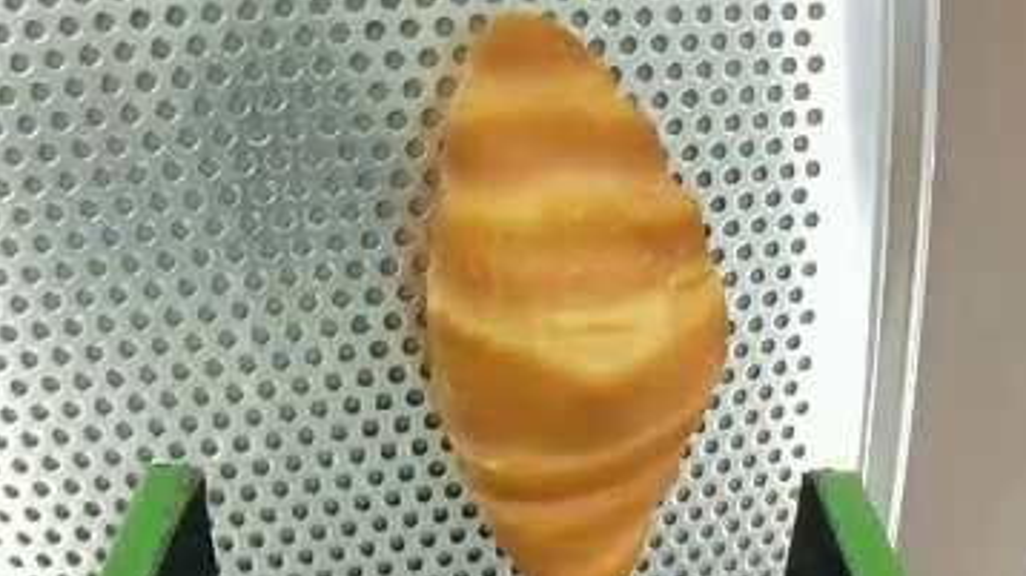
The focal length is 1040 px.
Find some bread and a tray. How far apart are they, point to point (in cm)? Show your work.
Bread: pixel (571, 296), depth ≈ 20.9 cm
Tray: pixel (12, 64), depth ≈ 21.6 cm
Offset in the image plane ≈ 13.5 cm
Depth offset = 21.6 − 20.9 = 0.7 cm
Total distance = √(offset in the image plane² + depth offset²) = √(13.5² + 0.7²) = 13.5 cm
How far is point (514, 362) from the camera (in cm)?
21.0
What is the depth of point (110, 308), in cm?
23.2
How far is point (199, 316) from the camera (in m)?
0.239
